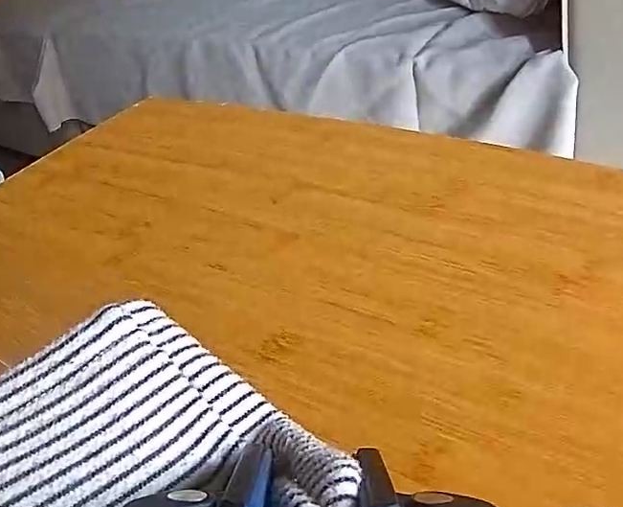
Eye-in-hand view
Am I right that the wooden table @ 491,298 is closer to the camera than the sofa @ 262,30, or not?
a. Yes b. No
a. Yes
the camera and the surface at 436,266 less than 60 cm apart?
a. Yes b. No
a. Yes
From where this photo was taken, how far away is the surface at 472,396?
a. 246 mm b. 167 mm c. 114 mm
a. 246 mm
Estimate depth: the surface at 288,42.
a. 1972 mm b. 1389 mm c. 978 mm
c. 978 mm
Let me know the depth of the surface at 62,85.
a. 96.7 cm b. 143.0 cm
b. 143.0 cm
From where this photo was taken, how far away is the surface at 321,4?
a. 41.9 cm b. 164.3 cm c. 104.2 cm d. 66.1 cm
c. 104.2 cm
